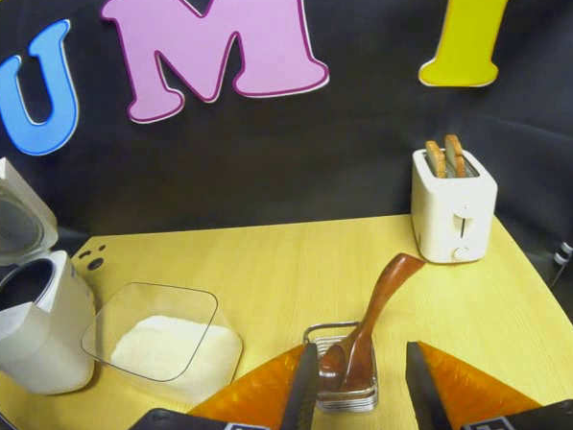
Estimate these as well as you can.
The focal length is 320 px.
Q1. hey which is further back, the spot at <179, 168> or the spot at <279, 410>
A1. The spot at <179, 168>.

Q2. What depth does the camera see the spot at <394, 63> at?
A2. 42.5 centimetres.

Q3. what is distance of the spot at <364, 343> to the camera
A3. 28.7 centimetres.

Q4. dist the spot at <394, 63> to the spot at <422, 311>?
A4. 45.2 centimetres.

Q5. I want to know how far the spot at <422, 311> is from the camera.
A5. 40.9 centimetres.

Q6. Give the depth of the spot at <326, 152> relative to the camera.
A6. 56.4 centimetres.

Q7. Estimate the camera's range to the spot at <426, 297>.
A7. 43.2 centimetres.

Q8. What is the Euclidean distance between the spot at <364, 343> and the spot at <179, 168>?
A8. 50.6 centimetres.

